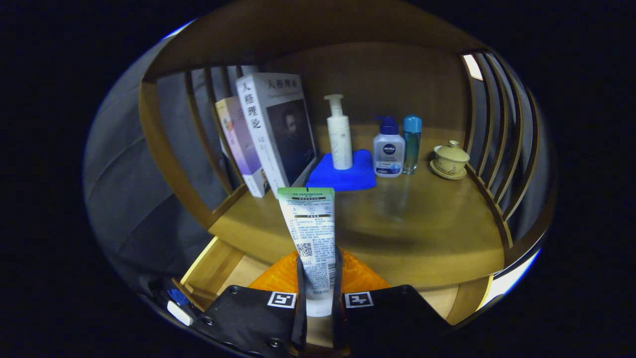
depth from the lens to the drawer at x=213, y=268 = 23.8 centimetres.
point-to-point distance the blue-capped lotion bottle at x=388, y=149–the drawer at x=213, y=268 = 44.4 centimetres.
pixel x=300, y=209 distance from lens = 10.9 centimetres.
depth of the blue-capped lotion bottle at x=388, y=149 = 27.6 centimetres.
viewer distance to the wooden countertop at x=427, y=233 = 18.6 centimetres.
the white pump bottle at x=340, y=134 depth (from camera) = 30.1 centimetres.
